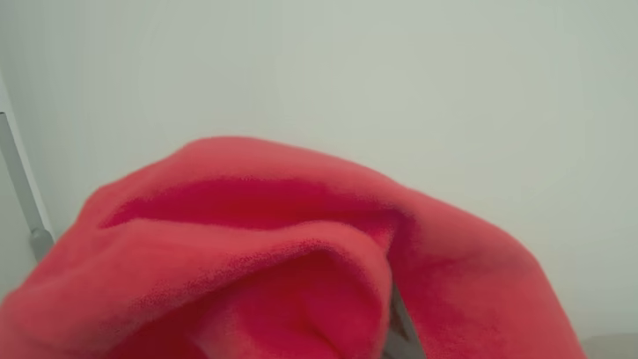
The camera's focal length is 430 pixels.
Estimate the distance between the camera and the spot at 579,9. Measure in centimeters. 46.2
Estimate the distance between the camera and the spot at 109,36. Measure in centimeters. 72.4
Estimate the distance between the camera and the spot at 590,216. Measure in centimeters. 52.4
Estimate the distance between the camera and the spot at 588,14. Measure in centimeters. 46.0
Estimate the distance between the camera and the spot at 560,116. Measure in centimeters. 50.3
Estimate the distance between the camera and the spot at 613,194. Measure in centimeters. 50.5
